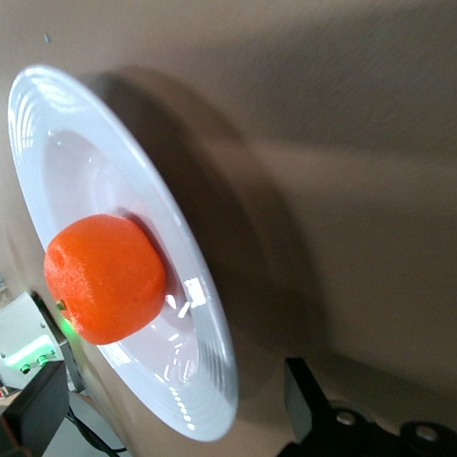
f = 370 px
The displacement from the fingertips to the orange at [105, 268] in the end-effector frame is 38 millimeters to the left, 36 millimeters up and 31 millimeters forward.
Relative to where the gripper currently aims, the plate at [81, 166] lies 62 millimeters to the left and 91 millimeters up.
From the lens, the plate is about 225 millimeters away.
